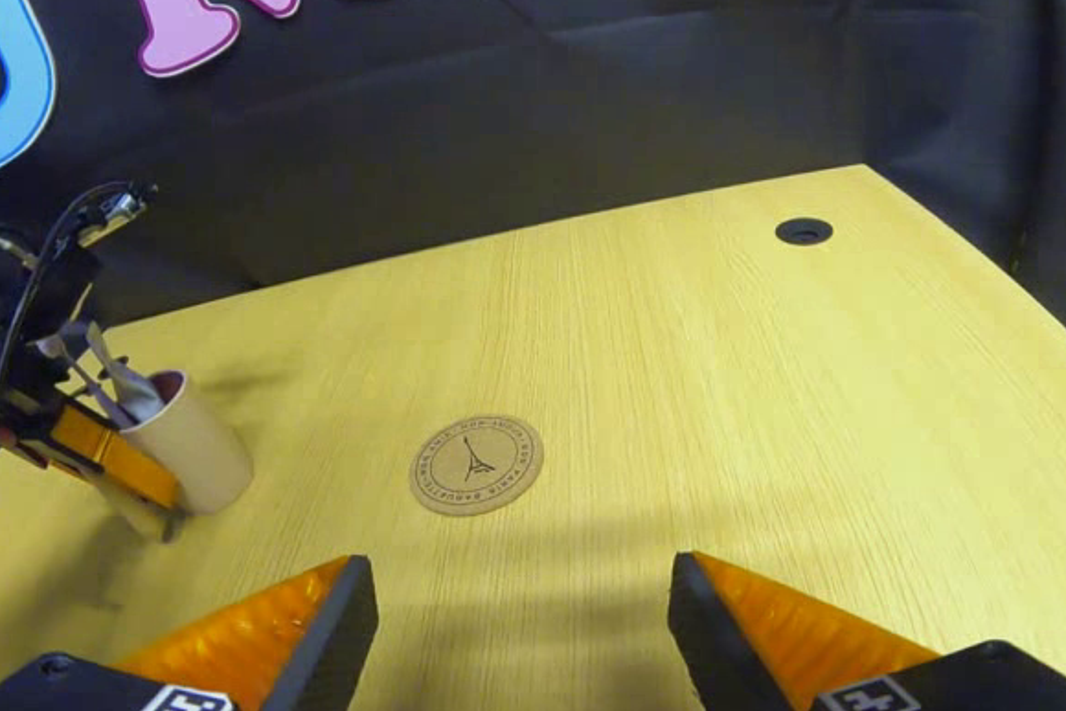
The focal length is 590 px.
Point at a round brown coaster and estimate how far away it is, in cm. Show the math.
Location: (480, 458)
Edges: (412, 481), (541, 448)
Span in pixels = √((541 − 412)² + (481 − 448)²) = 133 px
Physical span ≈ 8.3 cm
Depth = focal length × physical span ÷ span in pixels = 590 × 8.3 ÷ 133 = 36.8 cm
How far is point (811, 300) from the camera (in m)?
0.393
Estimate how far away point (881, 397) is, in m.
0.295
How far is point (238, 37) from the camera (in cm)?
45.3
